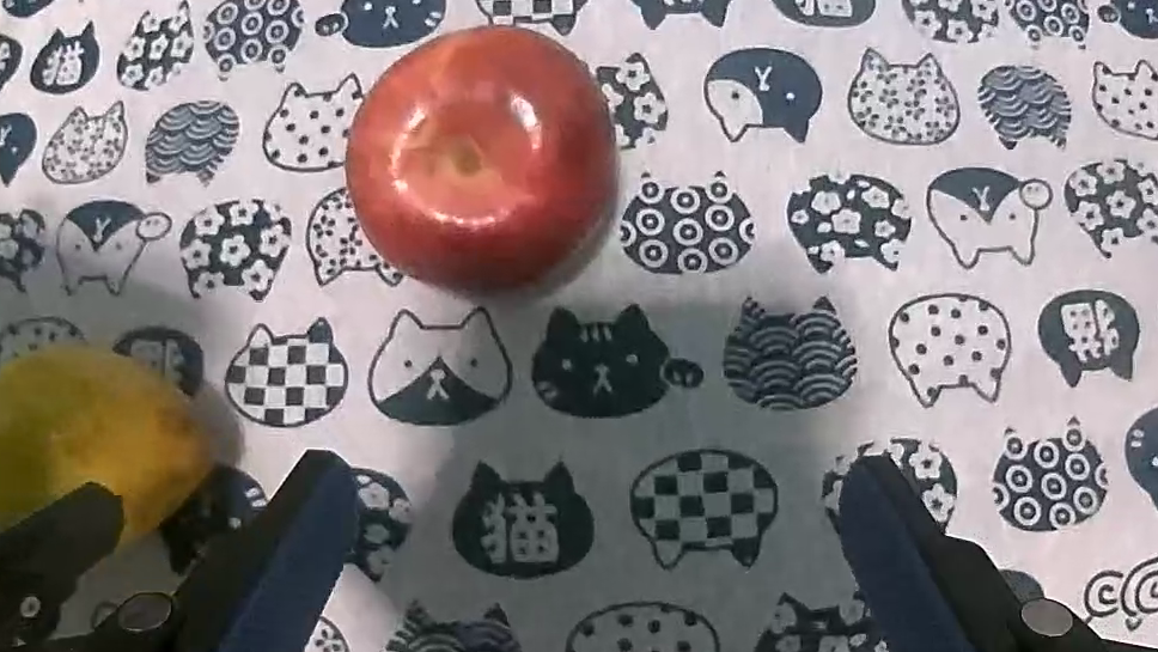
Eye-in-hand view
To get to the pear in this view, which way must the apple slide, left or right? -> Left
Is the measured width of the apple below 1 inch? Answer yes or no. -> No
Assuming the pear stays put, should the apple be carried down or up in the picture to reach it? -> Down
